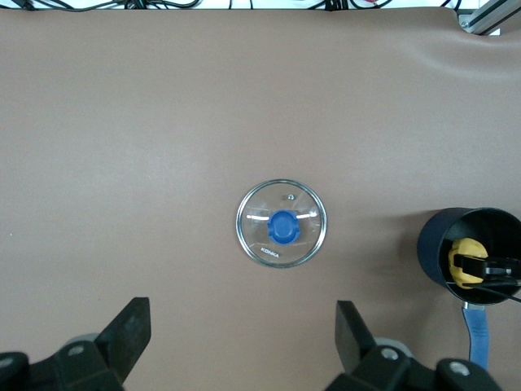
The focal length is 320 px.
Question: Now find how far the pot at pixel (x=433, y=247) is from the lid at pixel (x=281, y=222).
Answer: 273 millimeters.

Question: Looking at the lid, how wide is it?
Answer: 172 millimeters.

